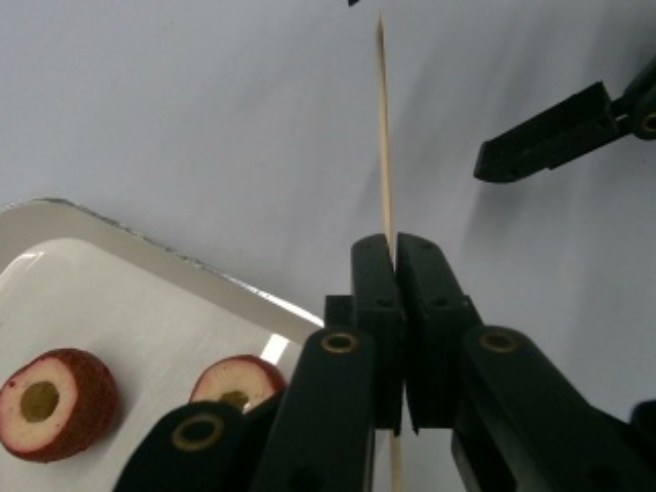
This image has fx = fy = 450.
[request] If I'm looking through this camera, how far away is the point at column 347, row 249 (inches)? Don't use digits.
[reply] Seven inches.
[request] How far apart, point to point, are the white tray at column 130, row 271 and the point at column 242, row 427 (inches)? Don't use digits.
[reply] Five inches.
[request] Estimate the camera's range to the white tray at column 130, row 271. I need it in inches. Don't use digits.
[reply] Six inches.
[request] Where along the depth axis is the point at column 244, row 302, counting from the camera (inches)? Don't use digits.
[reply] Six inches.
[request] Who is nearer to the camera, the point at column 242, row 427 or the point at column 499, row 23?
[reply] The point at column 242, row 427.
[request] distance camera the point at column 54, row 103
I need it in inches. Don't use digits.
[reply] Eight inches.
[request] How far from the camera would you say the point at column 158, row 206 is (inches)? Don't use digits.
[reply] Seven inches.
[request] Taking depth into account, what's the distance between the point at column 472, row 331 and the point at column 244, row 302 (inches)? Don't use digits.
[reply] Four inches.
